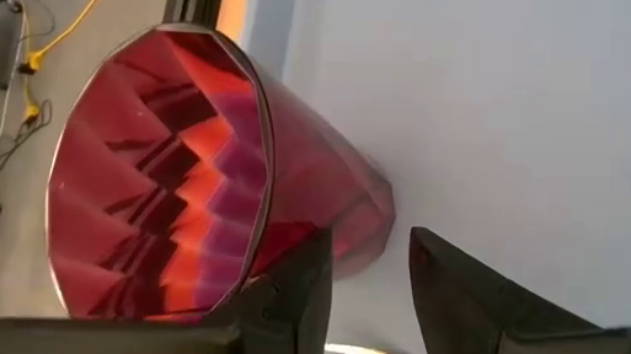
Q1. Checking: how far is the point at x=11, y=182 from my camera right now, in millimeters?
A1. ~2167 mm

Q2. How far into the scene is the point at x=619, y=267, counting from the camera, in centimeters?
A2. ~13.5 cm

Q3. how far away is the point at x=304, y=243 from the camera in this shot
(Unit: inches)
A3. ~3.7 in

